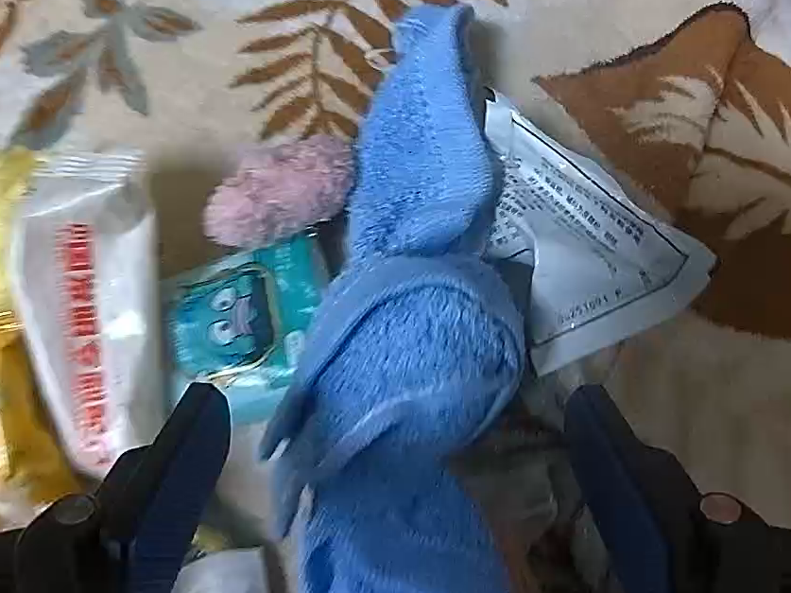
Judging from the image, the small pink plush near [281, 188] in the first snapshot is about 5 centimeters long.
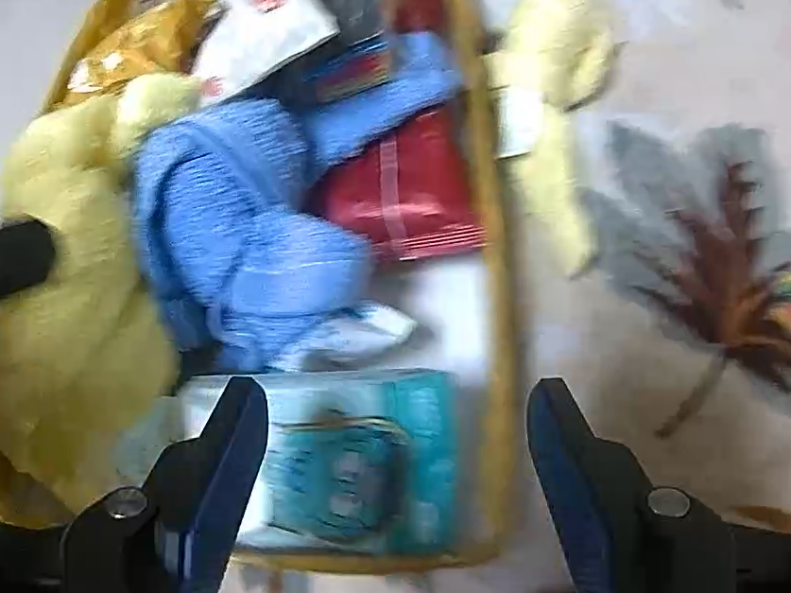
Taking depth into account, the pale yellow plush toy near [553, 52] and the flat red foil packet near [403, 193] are 10 centimeters apart.
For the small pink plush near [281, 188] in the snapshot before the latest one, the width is 3 centimeters.
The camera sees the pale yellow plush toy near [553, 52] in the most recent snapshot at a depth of 24 centimeters.
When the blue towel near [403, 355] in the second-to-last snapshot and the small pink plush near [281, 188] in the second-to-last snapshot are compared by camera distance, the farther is the small pink plush.
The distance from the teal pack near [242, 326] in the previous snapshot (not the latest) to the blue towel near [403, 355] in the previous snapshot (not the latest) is 7 centimeters.
